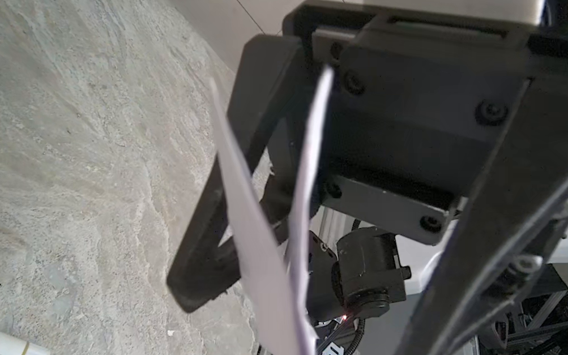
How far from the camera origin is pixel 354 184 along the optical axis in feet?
0.461

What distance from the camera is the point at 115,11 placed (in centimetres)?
49.1

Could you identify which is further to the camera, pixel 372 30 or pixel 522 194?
pixel 372 30

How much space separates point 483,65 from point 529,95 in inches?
0.57

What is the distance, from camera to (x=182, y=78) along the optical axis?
52.2cm

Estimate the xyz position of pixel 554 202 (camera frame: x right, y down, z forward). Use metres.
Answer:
(0.058, 0.005, 0.079)

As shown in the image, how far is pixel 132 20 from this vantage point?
50.5 cm

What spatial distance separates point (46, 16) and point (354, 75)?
0.413 meters

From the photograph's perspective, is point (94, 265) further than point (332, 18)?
Yes

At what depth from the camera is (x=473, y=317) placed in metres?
0.099

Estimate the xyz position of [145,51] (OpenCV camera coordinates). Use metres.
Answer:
(-0.169, -0.138, 0.496)

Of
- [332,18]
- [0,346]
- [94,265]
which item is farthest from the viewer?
[94,265]

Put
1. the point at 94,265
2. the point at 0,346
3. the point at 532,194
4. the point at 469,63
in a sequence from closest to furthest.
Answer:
the point at 532,194, the point at 469,63, the point at 0,346, the point at 94,265

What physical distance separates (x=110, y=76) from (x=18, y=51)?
83 millimetres

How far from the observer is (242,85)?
0.390 feet

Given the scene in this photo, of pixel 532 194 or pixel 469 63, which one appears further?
pixel 469 63

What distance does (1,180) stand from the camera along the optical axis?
0.312m

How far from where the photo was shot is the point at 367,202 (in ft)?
0.466

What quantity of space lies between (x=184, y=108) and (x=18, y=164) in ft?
0.686

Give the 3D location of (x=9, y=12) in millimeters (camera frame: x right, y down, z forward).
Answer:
(-257, -141, 391)

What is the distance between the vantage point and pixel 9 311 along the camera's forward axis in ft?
0.891

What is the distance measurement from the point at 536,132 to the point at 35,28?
0.453 metres

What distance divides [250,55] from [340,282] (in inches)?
13.88
